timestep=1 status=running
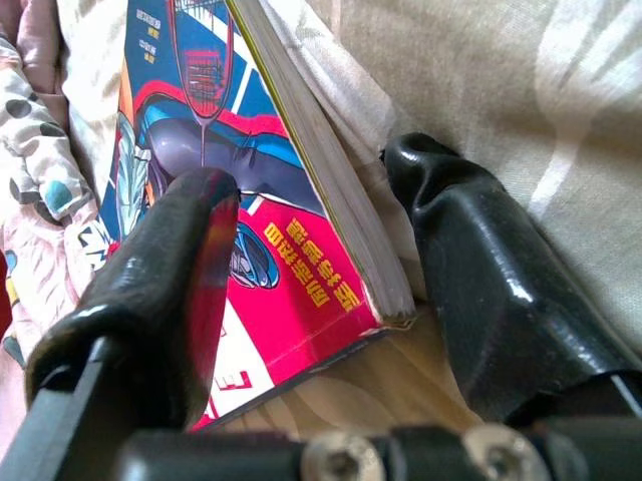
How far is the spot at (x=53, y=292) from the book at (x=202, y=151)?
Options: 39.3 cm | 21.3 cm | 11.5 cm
21.3 cm
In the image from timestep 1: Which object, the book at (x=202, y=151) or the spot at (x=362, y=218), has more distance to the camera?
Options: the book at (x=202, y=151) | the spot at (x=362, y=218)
the book at (x=202, y=151)
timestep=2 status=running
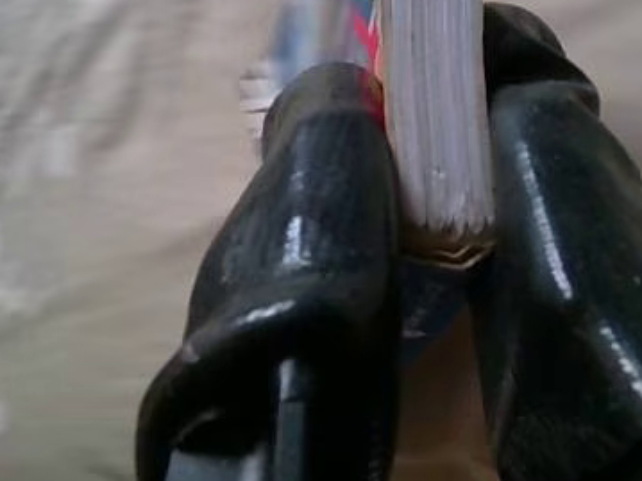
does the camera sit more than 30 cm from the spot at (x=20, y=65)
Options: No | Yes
Yes
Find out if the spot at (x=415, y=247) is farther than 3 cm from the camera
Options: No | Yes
Yes
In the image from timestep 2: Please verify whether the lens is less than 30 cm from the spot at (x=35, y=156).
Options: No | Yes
No
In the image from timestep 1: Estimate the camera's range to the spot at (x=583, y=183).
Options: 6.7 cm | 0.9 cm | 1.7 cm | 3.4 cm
6.7 cm
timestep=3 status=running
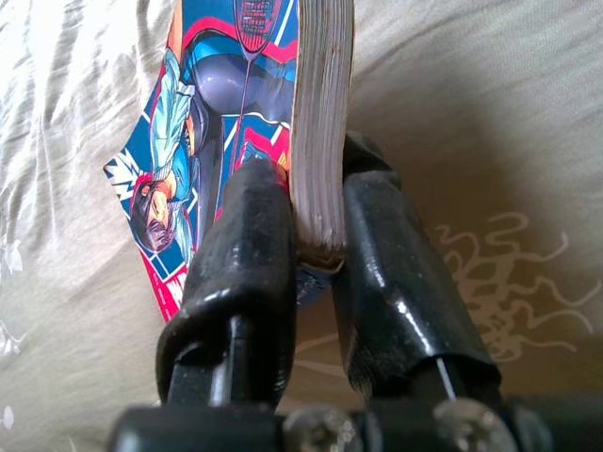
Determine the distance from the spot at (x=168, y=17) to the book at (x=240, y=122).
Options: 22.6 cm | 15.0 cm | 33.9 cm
15.0 cm
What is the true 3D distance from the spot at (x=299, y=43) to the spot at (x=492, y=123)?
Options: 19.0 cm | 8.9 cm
8.9 cm
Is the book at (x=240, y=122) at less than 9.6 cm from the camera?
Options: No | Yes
No
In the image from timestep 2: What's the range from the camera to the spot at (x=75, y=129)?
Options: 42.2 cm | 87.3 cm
42.2 cm
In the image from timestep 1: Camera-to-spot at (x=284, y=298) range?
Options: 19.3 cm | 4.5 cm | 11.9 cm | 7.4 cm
11.9 cm
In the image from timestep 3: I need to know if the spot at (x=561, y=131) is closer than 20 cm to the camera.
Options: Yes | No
Yes
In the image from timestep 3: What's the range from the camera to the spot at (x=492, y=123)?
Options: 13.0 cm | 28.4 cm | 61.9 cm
13.0 cm
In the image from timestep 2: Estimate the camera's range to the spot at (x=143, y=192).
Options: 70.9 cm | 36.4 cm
36.4 cm
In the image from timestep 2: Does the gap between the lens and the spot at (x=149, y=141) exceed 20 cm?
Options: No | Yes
Yes
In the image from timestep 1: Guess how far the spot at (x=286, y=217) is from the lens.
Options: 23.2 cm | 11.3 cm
11.3 cm
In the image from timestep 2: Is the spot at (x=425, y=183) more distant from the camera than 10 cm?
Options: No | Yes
No
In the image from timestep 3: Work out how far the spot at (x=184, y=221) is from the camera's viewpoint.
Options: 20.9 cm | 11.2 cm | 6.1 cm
20.9 cm
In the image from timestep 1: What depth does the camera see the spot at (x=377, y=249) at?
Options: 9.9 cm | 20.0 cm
9.9 cm
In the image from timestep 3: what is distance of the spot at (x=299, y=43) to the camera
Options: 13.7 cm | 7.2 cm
7.2 cm
